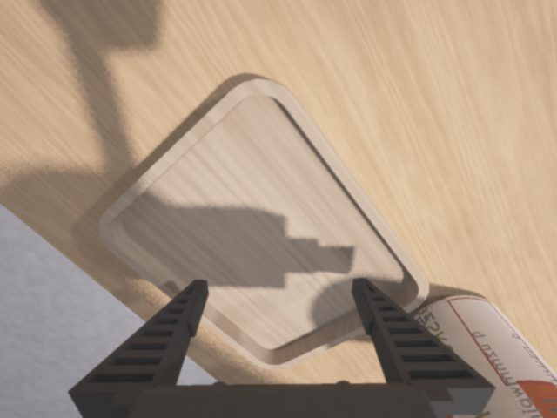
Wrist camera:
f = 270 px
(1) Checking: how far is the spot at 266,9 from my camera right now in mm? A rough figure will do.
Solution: approx. 97 millimetres
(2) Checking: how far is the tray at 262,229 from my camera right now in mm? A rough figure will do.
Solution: approx. 136 millimetres
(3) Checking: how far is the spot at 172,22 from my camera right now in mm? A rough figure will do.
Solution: approx. 101 millimetres
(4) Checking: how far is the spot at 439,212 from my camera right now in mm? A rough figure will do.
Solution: approx. 131 millimetres
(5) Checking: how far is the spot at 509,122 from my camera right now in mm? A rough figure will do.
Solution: approx. 111 millimetres
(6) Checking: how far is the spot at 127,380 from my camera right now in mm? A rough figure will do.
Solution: approx. 89 millimetres
